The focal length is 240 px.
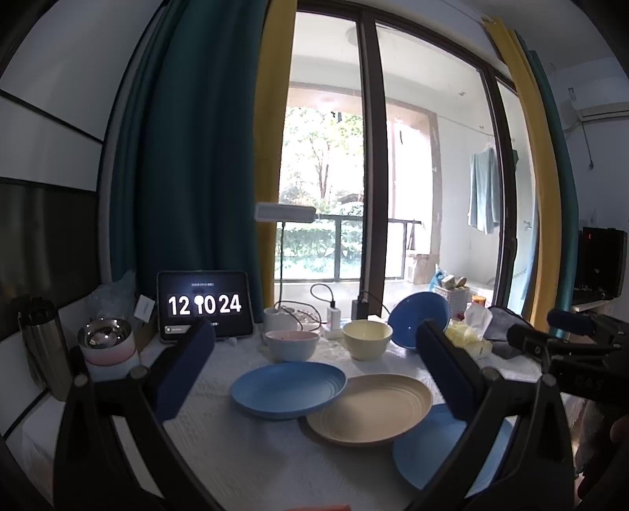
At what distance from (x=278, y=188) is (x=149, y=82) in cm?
54.5

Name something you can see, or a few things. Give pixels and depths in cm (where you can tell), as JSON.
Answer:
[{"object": "yellow bowl", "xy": [366, 344], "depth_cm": 48.9}, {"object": "tablet clock", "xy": [205, 304], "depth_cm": 56.5}, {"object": "pink bowl", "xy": [291, 345], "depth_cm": 46.2}, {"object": "blue plate", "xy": [289, 388], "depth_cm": 39.7}, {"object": "steel flask", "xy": [41, 346]}, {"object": "blue bowl", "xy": [418, 319]}]

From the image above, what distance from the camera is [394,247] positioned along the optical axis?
8.120 feet

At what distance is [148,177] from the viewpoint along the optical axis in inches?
20.85

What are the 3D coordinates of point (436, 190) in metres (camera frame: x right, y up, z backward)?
(1.325, 0.681, -2.290)

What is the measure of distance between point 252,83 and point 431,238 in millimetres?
2344

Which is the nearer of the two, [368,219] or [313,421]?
[313,421]

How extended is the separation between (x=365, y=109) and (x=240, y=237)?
2.173 feet

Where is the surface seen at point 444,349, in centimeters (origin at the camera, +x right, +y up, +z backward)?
(5.2, -3.8, -8.0)

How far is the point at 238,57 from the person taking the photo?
0.49 metres

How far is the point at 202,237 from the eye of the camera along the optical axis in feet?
2.02

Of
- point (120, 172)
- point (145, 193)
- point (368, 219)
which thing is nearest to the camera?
point (120, 172)

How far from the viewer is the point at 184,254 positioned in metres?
0.59

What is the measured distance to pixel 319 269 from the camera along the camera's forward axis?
2336mm

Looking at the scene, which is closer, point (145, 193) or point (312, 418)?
point (312, 418)

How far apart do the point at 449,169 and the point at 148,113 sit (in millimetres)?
2666

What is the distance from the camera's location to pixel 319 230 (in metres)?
2.27

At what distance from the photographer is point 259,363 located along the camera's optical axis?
482 mm
